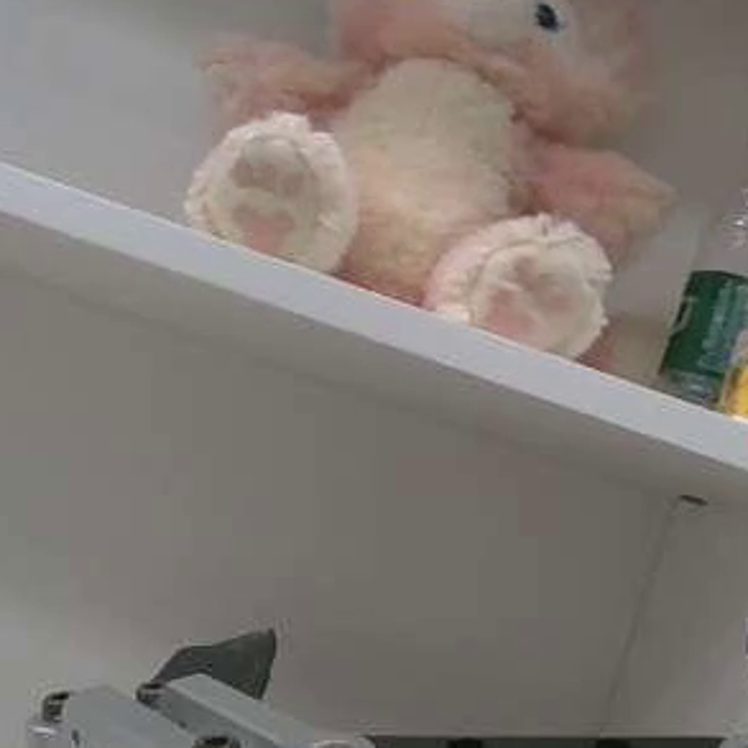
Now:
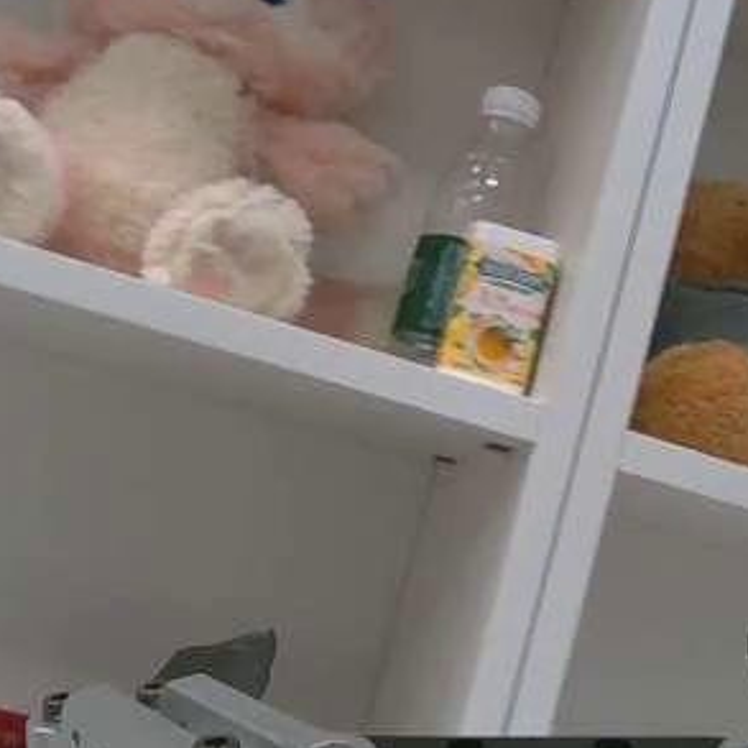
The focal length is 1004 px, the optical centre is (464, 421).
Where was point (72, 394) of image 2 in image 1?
[317, 414]
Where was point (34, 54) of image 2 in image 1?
[316, 81]
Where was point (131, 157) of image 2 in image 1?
[414, 186]
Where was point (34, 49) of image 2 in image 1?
[316, 76]
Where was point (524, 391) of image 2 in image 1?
out of view
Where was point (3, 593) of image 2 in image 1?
[244, 608]
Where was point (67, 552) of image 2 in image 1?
[306, 571]
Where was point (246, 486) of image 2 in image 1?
[482, 514]
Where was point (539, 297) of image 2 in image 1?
out of view
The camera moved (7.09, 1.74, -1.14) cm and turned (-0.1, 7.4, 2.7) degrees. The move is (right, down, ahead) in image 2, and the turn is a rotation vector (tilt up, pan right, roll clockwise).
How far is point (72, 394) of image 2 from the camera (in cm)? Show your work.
In image 1: (317, 414)
Lens distortion: small
Corrected for the turn = (317, 414) rotated by (0.1, -7.4, -2.7) degrees = (181, 422)
Disparity in x = 181 - 72 = 109 px
Pixels from centre = 181 - 464 = -283 px
Depth = (focal length * move right - pixels from centre * move ahead) / disparity = (1004 * 7.09 - (-283) * (-1.14)) / 109 = (7118.36 - 322.62) / 109 = 6795.74 / 109 = 62.3 cm
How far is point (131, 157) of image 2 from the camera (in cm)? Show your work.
In image 1: (414, 186)
Lens distortion: small
Corrected for the turn = (414, 186) rotated by (0.1, -7.4, -2.7) degrees = (271, 186)
Disparity in x = 271 - 131 = 140 px
Pixels from centre = 271 - 464 = -193 px
Depth = (focal length * move right - pixels from centre * move ahead) / disparity = (1004 * 7.09 - (-193) * (-1.14)) / 140 = (7118.36 - 220.02) / 140 = 6898.34 / 140 = 49.3 cm
